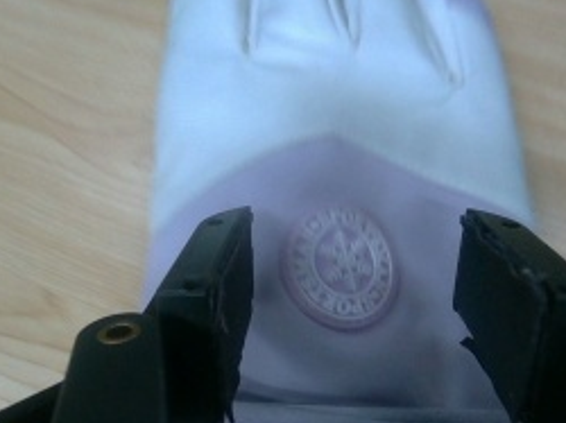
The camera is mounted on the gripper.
Q1. From where the camera stands, is the glove or the round embossed badge closer?
A1. round embossed badge

Q2. From this photo, how wide is the round embossed badge (centimeters)?
A2. 2.2

